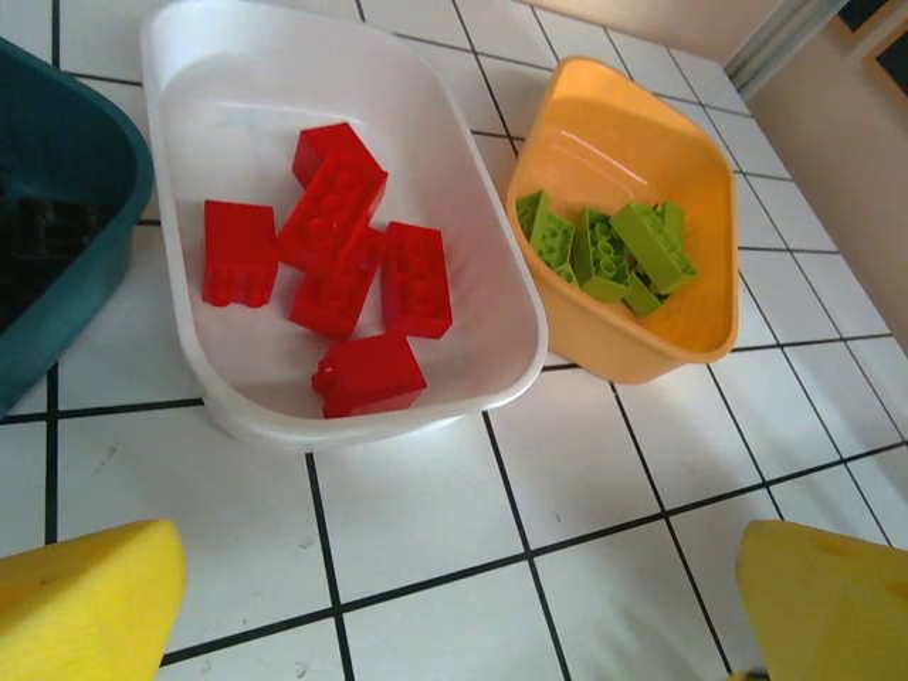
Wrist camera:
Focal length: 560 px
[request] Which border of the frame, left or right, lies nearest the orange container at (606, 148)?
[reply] right
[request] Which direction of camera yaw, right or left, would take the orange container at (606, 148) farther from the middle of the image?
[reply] left
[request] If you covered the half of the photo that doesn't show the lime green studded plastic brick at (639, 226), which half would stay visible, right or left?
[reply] right
